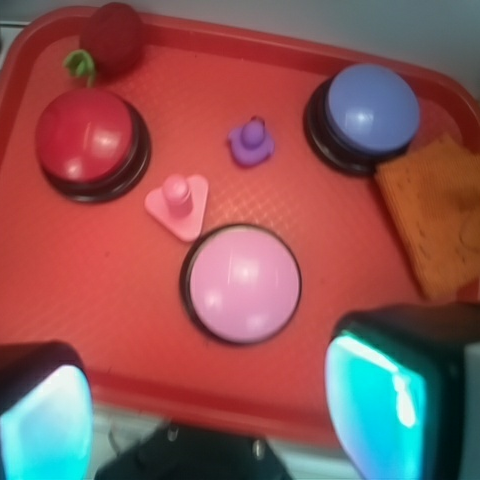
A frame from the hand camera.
Prompt: Am I right that the pink button is wider than 6 cm? Answer yes or no.
Response: Yes.

Prompt: I'd like the distance from the camera to the pink bolt. I need it in cm. Roughly is fine. Just the number.
Response: 20

Prompt: Where along the depth axis is the pink button, counting from the camera in cm? Roughly is fine. Just the number.
Response: 21

